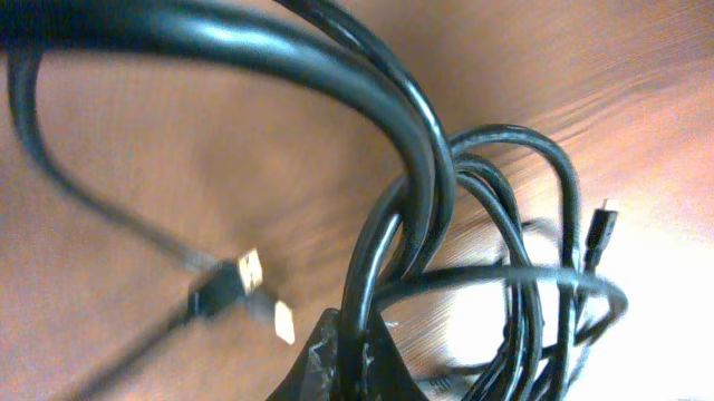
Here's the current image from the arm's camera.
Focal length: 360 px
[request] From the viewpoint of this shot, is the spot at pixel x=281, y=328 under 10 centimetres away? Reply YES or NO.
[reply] NO
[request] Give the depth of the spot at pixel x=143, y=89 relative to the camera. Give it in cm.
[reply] Close to 18.6 centimetres.
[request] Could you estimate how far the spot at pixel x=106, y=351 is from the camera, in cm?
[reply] About 16.8 centimetres from the camera.
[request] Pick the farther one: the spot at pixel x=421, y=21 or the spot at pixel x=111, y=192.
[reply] Probably the spot at pixel x=421, y=21.
